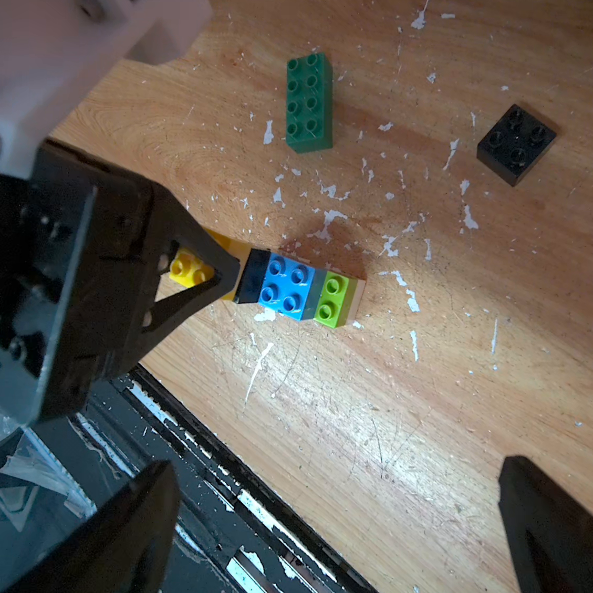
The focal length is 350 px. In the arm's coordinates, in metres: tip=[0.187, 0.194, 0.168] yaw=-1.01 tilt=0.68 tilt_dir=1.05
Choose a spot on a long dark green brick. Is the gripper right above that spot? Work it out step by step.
Long dark green brick: at (309, 101)
Going straight down, the gripper lands at: (420, 384)
Error right in the image: about -0.076 m
Error up in the image: about 0.192 m
Image right, in the arm's axes = (cos(yaw), sin(yaw)) = (cos(-1.01), sin(-1.01)) = (0.532, -0.847)
Image up, in the arm's axes = (-sin(yaw), cos(yaw)) = (0.847, 0.532)
Move = error right * image right + error up * image up = -0.076 * (0.532, -0.847) + 0.192 * (0.847, 0.532) = (0.122, 0.167) m
Goal = tip + move = (0.187, 0.194) + (0.122, 0.167) = (0.309, 0.361) m
Distance to move = sqrt(0.122^2 + 0.167^2) = 0.207 m
Lined up (within 0.02 m)? 0.207 >= 0.02, so no
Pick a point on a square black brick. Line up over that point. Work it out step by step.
Square black brick: at (516, 143)
Going straight down, the gripper lands at: (420, 384)
Error right in the image: about 0.063 m
Error up in the image: about 0.141 m
Image right, in the arm's axes = (cos(yaw), sin(yaw)) = (cos(-1.01), sin(-1.01)) = (0.532, -0.847)
Image up, in the arm's axes = (-sin(yaw), cos(yaw)) = (0.847, 0.532)
Move = error right * image right + error up * image up = 0.063 * (0.532, -0.847) + 0.141 * (0.847, 0.532) = (0.153, 0.022) m
Goal = tip + move = (0.187, 0.194) + (0.153, 0.022) = (0.340, 0.216) m
Distance to move = sqrt(0.153^2 + 0.022^2) = 0.155 m
Already lined up (within 0.02 m)? 0.155 >= 0.02, so no
